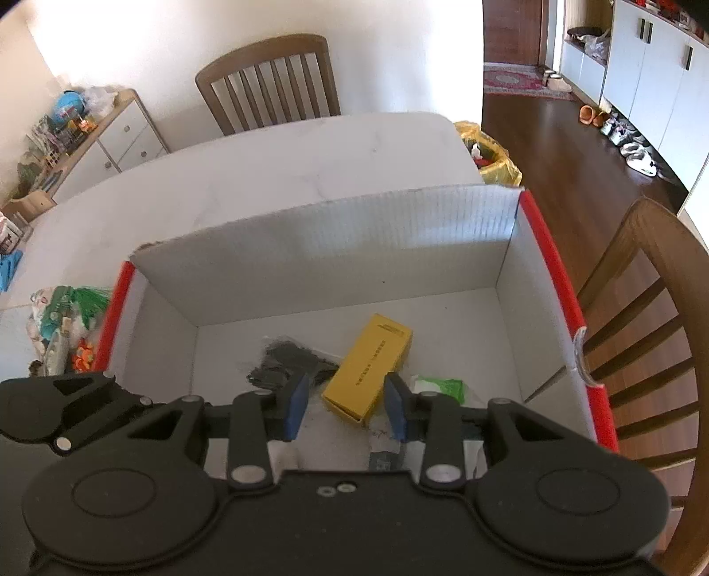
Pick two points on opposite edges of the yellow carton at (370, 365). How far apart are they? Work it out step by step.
Physical span ≈ 7.1 cm
Opposite edges: (339, 414), (397, 323)
Span in the image = sqrt((397 - 339)^2 + (414 - 323)^2) = 108 px
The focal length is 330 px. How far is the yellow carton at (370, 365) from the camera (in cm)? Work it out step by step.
Depth = focal length * physical span / span in the image = 330 * 7.1 / 108 = 21.7 cm
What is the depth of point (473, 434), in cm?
8.6
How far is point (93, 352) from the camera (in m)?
0.30
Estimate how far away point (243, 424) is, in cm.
7.6
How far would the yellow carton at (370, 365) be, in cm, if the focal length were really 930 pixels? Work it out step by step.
Depth = focal length * physical span / span in the image = 930 * 7.1 / 108 = 61.1 cm
